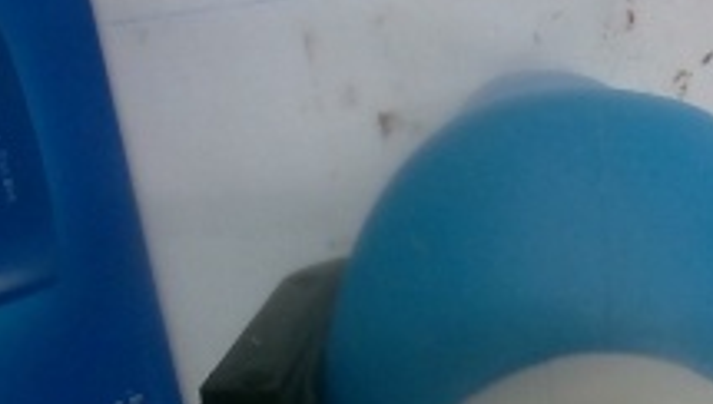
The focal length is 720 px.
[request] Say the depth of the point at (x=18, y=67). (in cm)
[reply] about 19.9 cm
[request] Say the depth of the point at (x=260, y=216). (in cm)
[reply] about 24.0 cm
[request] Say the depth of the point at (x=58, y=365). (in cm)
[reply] about 19.7 cm
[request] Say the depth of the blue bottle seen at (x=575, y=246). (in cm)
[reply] about 7.1 cm
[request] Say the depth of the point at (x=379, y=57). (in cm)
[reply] about 22.4 cm
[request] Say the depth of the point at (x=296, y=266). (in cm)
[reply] about 24.0 cm
